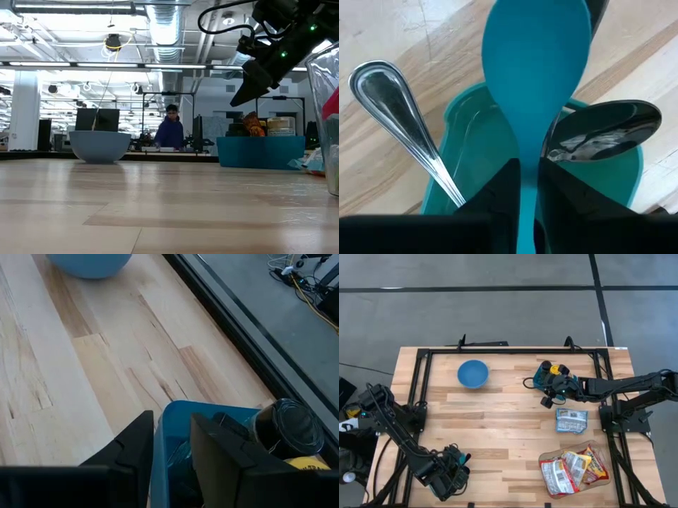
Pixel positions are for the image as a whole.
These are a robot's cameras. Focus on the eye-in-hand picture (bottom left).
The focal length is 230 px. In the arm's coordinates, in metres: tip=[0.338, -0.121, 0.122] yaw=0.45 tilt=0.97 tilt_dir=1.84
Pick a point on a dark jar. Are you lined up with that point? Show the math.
Dark jar: at (289, 427)
Going straight down, the gripper lands at: (126, 478)
Offset right in the picture ~ 0.099 m
Offset up in the picture ~ 0.020 m
Picture right, in the arm's axes = (cos(yaw), sin(yaw)) = (cos(0.45), sin(0.45)) = (0.900, 0.435)
Picture up, in the arm's axes = (-sin(yaw), cos(yaw)) = (-0.435, 0.900)
Move = offset right * picture right + offset up * picture up = 0.099 * (0.900, 0.435) + 0.020 * (-0.435, 0.900) = (0.080, 0.061) m
New position = tip + move = (0.338, -0.121) + (0.080, 0.061) = (0.418, -0.060) m
Length of the move = sqrt(0.080**2 + 0.061**2) = 0.101 m
Lined up (within 0.02 m)? 0.101 >= 0.02, so no
